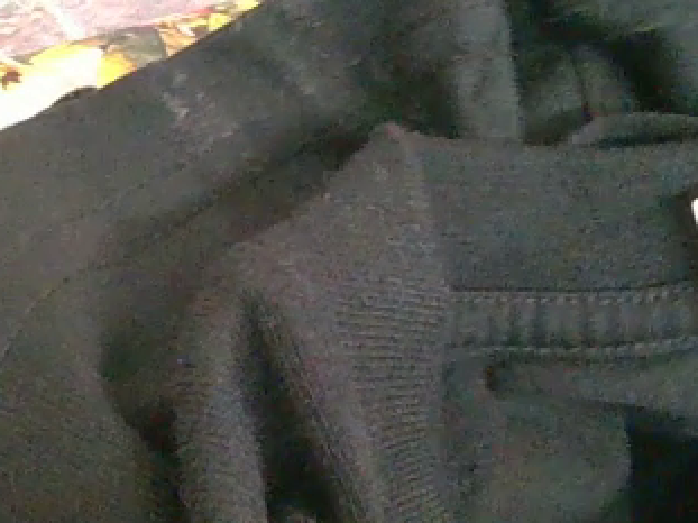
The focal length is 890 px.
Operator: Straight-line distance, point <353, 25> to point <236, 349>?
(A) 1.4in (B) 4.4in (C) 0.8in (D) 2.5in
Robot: D
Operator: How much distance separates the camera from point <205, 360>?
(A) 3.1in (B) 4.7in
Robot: A
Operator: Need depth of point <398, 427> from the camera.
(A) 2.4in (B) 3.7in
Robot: B
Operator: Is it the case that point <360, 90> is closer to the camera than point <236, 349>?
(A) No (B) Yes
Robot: A
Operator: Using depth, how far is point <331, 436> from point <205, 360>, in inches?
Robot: 0.5in
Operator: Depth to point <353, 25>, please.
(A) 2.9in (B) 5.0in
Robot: B
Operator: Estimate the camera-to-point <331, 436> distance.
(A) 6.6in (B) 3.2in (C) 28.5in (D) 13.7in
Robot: B
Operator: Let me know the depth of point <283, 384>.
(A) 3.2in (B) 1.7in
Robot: A
